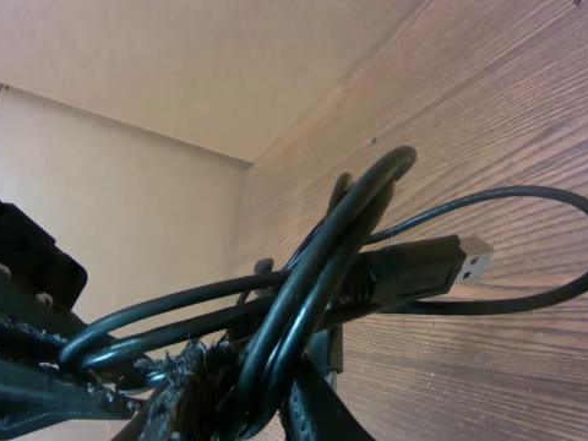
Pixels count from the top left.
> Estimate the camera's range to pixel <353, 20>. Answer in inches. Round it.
23 in
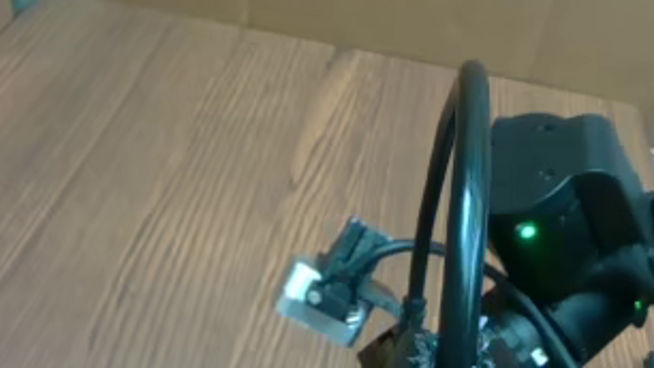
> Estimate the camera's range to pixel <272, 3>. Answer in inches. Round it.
36 in
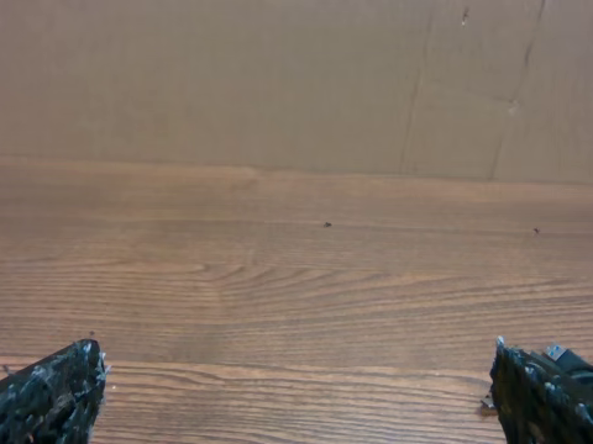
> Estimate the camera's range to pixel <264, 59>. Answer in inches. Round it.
22 in
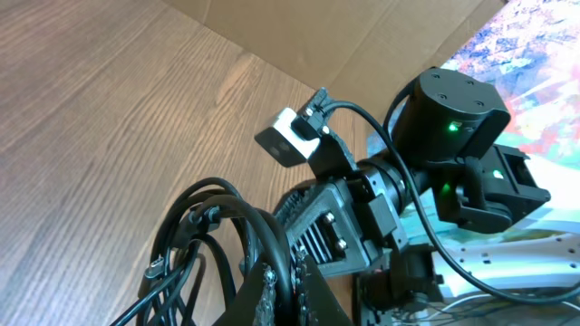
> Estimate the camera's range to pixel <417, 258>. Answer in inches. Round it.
17 in
